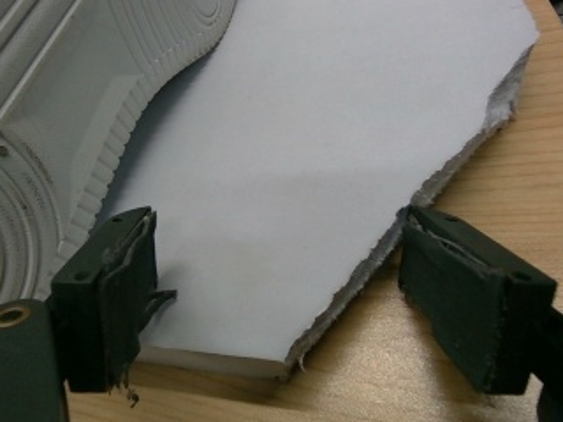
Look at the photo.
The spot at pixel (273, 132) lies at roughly 134 millimetres from the camera.
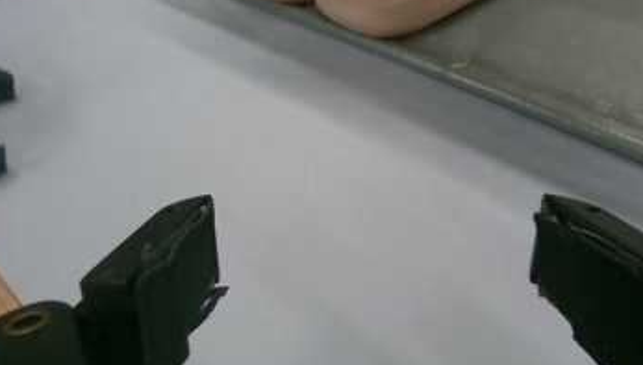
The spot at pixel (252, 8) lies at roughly 358 millimetres from the camera.
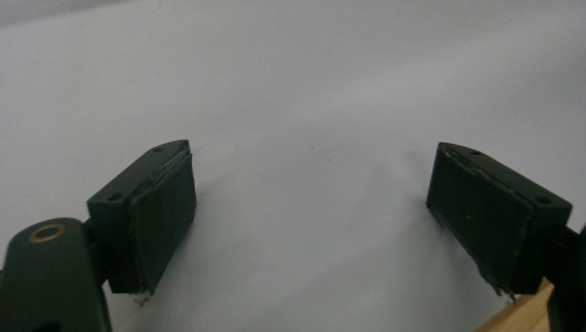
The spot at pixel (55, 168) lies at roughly 111 millimetres from the camera.
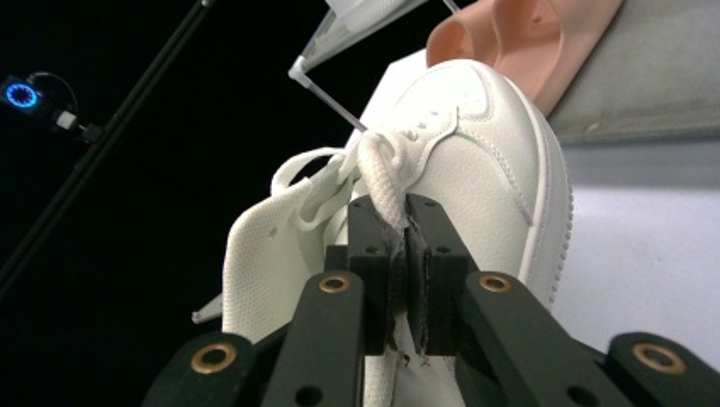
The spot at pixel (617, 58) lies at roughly 332 millimetres from the camera.
